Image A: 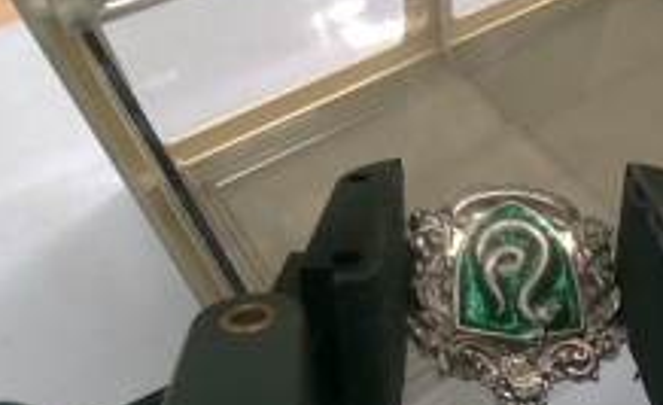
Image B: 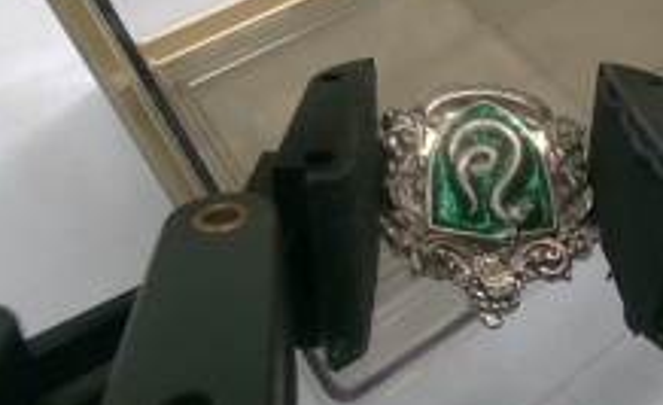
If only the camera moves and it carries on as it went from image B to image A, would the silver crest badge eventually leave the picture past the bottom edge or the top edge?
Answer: the bottom edge
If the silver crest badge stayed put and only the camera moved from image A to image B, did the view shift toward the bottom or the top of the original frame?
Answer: the bottom
